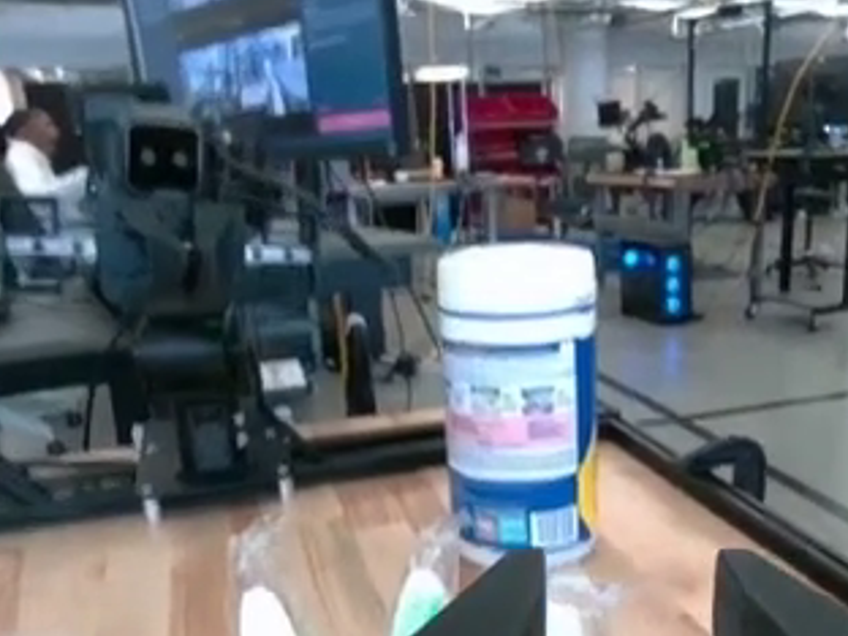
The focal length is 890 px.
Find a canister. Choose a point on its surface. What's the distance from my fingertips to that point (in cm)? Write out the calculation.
Where the fingertips would meet: at (631, 583), depth: about 10.9 cm
Canister: at (517, 395), depth: about 57.1 cm
Forward = object depth - fingertip depth = 57.1 - 10.9 = 46.2 cm
Right of the fingertips: about -2.8 cm
Down from the fingertips: about -4.3 cm
Straight-line distance = sqrt(forward^2 + right^2 + down^2) = sqrt(46.2^2 + (-2.8)^2 + (-4.3)^2) = 46.5 cm
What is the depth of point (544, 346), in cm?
56.3
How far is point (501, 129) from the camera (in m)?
5.564
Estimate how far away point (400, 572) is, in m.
0.619
